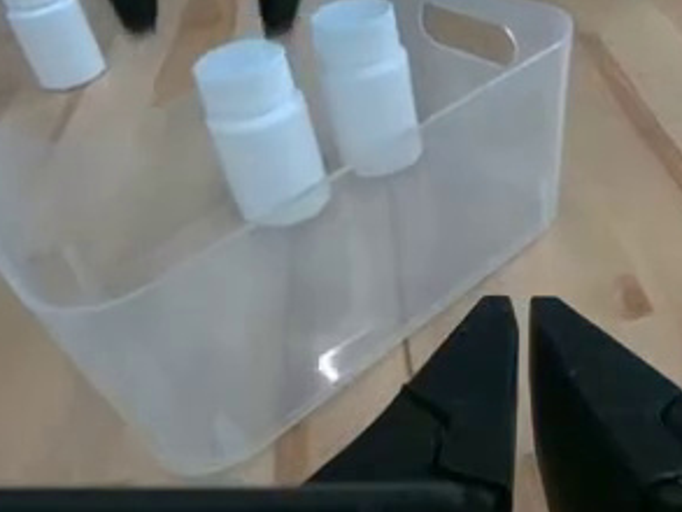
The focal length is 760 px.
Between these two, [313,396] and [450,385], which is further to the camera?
[313,396]

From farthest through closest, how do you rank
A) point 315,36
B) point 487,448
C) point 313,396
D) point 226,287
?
1. point 315,36
2. point 313,396
3. point 226,287
4. point 487,448

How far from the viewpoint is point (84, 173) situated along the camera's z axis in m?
0.31

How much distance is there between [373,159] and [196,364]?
0.239 feet

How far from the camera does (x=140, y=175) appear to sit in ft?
1.08

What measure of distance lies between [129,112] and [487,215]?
0.868 ft

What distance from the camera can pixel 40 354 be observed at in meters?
0.31

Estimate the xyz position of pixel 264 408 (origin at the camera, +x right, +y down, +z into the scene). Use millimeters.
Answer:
(-22, 46, 240)

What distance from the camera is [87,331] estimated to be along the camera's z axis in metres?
0.19

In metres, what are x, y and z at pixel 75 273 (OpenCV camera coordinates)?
(-0.106, 0.006, 0.331)

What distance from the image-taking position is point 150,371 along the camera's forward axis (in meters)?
0.21

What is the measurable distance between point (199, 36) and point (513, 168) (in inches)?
13.09

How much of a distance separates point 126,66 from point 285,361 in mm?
336

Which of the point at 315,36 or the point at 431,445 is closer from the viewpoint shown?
the point at 431,445

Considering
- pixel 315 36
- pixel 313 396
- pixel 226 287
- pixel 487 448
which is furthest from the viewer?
pixel 315 36

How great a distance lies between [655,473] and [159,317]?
15.5cm

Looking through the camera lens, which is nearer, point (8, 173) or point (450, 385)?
point (450, 385)

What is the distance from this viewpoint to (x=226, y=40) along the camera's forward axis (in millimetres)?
514

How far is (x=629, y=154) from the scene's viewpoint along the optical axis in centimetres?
32.4

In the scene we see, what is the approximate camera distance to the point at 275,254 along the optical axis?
0.690 ft

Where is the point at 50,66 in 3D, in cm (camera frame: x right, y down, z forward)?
(-17.4, -11.6, 48.9)

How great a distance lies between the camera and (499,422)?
69 millimetres

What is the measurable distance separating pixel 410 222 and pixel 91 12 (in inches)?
17.76
